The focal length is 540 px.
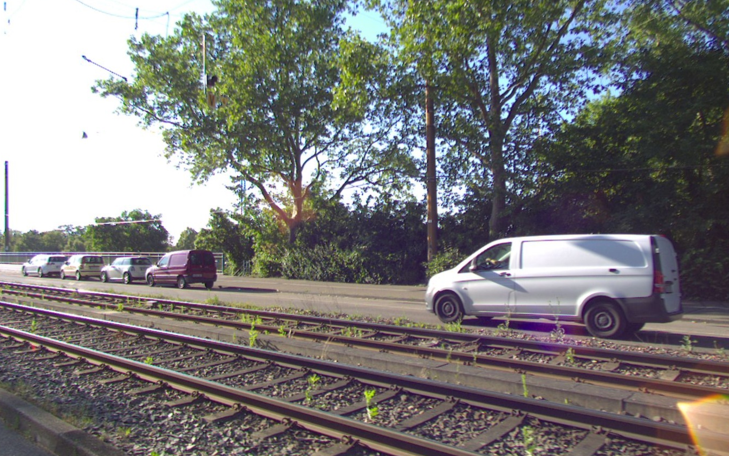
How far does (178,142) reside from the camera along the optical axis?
28752 millimetres

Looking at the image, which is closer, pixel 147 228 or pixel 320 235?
pixel 320 235

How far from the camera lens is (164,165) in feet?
98.3

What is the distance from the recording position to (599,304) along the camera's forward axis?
9902mm

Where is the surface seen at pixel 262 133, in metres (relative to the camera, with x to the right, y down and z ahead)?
(-5.27, -4.73, 27.83)

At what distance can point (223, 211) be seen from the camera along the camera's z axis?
3082cm

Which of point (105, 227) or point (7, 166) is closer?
point (105, 227)

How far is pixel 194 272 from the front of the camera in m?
24.5

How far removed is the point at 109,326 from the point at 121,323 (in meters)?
0.87

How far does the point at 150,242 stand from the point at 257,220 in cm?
2474

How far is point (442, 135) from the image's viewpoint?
2565 cm

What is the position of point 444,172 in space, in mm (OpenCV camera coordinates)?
(4536, -3037, 30855)

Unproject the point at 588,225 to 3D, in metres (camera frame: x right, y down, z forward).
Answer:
(8.57, -0.09, 21.01)

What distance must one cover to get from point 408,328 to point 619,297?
377 centimetres

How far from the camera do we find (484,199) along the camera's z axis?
78.3 feet

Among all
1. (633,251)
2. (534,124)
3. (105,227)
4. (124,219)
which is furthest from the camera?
(124,219)

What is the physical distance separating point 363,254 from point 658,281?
17016 mm

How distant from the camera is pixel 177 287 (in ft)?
80.6

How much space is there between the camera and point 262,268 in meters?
30.1

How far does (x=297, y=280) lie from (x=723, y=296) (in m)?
22.1

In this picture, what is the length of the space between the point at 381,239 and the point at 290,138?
299 inches

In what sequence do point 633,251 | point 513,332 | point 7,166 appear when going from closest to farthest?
point 633,251 < point 513,332 < point 7,166
